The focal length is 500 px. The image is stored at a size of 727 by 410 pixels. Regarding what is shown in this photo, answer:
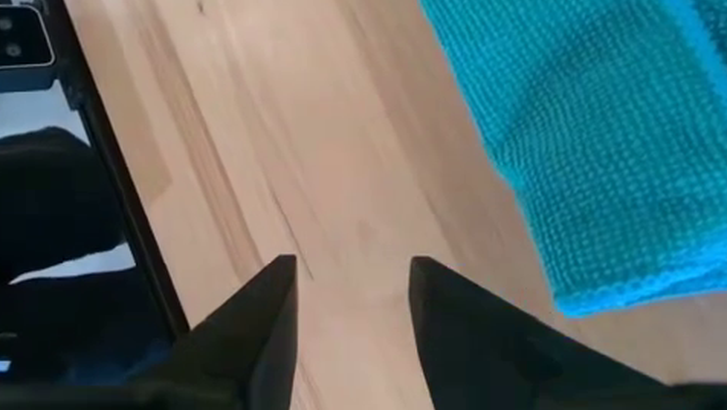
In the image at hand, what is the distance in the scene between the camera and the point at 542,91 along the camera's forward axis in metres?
0.12

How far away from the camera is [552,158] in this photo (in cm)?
11.8

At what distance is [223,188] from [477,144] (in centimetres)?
13.1

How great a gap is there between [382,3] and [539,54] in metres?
0.06

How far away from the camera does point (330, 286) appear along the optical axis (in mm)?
199

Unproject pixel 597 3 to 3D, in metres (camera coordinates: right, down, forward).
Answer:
(0.051, -0.044, 0.113)

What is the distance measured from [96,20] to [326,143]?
0.19 m

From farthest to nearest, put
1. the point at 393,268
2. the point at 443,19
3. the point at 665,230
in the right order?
the point at 393,268 > the point at 443,19 > the point at 665,230

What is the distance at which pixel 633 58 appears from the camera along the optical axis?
0.357 ft

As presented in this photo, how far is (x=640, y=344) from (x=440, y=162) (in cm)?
7.1

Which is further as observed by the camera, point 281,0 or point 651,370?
point 281,0

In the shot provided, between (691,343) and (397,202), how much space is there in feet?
0.28

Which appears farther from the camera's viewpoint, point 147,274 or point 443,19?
point 147,274

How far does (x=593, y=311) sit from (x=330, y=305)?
10.9 cm

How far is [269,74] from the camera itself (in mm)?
194

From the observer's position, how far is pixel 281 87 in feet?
0.63

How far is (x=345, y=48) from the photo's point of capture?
0.17 meters

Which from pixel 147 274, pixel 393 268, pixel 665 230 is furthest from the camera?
pixel 147 274

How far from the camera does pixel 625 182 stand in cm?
10.9

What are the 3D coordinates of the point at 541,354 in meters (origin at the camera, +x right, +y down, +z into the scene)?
(0.023, 0.019, 0.067)

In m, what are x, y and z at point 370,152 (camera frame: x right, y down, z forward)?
(0.002, -0.018, 0.172)

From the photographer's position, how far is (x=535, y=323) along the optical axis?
3.03 inches

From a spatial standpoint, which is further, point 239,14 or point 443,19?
point 239,14
